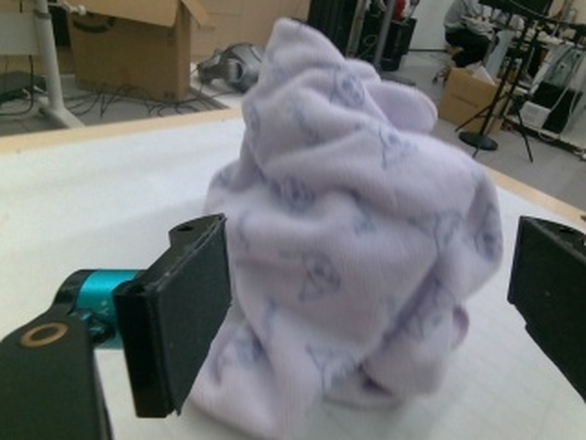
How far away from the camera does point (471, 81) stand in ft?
8.60

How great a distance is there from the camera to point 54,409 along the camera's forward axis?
4.9 cm

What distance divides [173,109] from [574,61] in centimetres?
285.3

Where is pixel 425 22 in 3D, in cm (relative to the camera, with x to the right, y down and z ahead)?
(139.7, -206.9, 404.1)

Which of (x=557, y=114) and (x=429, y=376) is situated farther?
(x=557, y=114)

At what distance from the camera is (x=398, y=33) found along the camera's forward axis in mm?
3687

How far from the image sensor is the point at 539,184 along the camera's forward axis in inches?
83.76

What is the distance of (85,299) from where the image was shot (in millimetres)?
78

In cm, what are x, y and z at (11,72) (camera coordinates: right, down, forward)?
(-132.6, -70.1, 201.7)

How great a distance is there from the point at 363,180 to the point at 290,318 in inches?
2.77

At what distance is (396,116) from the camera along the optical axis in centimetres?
21.5

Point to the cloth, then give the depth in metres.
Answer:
[354, 228], 0.167 metres

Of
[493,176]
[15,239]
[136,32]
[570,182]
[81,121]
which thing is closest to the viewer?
[15,239]

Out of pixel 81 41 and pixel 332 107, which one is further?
pixel 81 41

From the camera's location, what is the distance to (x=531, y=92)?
9.368 ft

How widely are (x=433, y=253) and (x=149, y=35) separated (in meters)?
2.22

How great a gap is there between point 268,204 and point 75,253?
13.9 cm

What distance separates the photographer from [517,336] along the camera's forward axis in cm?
25.1
